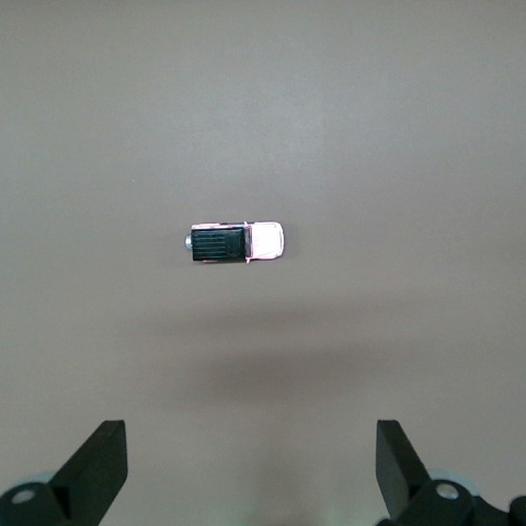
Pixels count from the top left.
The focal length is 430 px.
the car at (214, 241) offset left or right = 77 mm to the left.
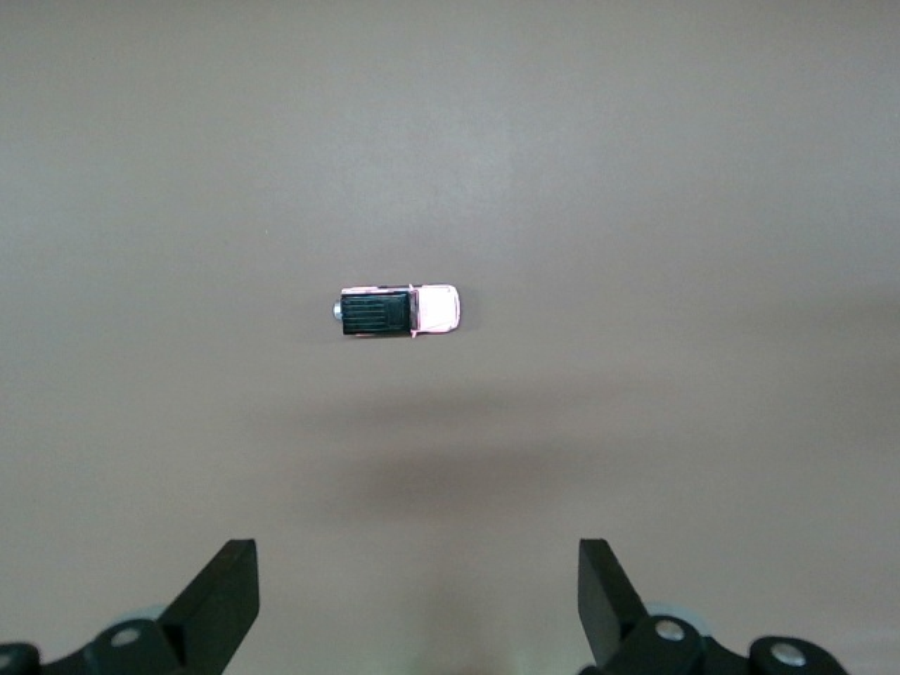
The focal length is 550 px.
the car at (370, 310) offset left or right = 77 mm to the left.
